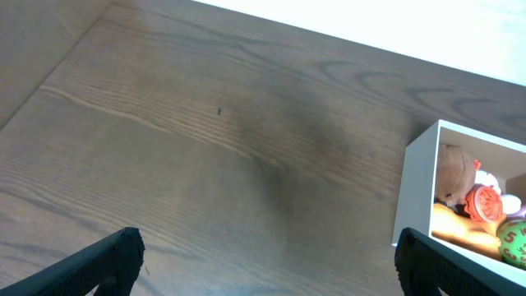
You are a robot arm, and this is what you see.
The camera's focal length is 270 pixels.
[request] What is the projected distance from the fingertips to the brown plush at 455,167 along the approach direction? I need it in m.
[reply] 0.27 m.
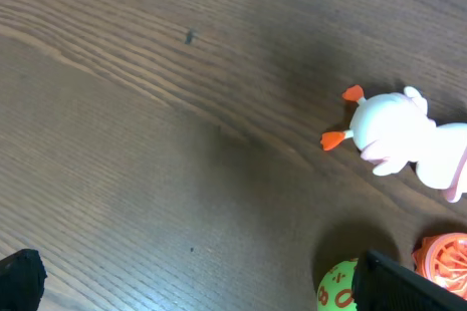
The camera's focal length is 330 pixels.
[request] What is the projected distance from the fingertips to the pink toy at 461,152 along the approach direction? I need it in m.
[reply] 0.13 m.
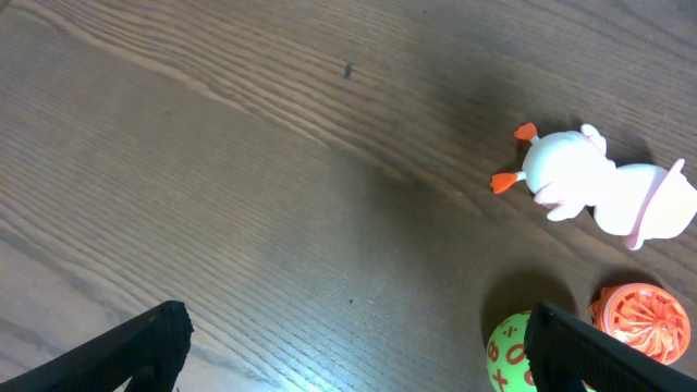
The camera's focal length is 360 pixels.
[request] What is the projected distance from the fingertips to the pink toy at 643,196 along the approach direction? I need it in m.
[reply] 0.13 m.
